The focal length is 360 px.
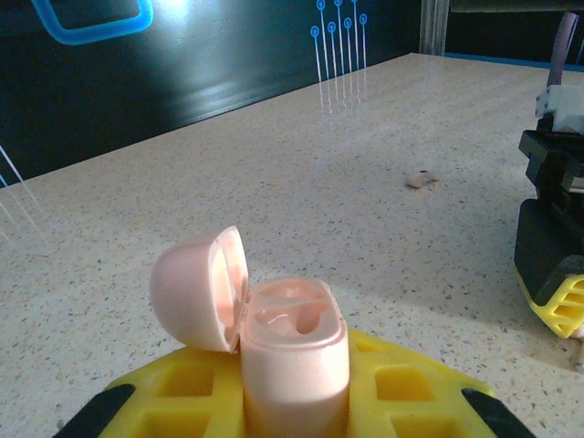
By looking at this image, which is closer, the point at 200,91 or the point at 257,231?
the point at 257,231

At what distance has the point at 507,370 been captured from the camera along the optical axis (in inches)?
7.05

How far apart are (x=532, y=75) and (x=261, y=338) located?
64.3 cm

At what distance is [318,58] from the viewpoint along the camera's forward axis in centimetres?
64.0

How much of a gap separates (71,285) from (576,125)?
36.7 centimetres

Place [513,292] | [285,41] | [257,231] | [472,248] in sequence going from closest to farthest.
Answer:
[513,292] < [472,248] < [257,231] < [285,41]

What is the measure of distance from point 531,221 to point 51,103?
0.543m

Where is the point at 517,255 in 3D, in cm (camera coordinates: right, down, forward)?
(12.5, 2.0, 19.6)

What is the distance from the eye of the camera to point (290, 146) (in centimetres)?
44.3

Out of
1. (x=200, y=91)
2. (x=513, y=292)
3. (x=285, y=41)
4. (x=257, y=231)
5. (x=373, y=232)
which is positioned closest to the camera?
(x=513, y=292)

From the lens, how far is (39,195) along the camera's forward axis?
431 mm

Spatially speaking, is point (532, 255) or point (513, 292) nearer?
point (532, 255)

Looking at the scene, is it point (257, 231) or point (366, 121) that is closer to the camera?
point (257, 231)

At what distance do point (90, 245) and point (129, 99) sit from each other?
271 millimetres

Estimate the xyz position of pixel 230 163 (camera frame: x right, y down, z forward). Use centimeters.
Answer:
(-7.4, -6.5, 42.5)

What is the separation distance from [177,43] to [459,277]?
48.9 centimetres

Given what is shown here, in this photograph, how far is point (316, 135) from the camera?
45.9 centimetres

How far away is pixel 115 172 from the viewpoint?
18.01 inches

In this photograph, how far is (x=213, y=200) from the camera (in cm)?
36.2

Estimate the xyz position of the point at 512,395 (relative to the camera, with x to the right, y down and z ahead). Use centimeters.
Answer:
(10.6, 8.5, 17.0)

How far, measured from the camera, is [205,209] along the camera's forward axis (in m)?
0.349

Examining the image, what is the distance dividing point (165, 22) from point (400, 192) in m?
0.407

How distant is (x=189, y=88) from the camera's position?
54.5 cm
